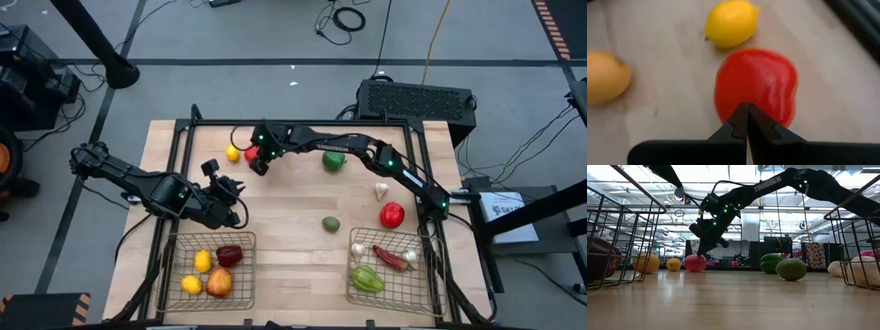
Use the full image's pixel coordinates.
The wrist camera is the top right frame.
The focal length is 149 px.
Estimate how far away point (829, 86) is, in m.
0.157
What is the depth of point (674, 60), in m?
0.181
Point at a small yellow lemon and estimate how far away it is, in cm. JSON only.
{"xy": [731, 22], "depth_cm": 15.3}
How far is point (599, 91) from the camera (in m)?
0.156
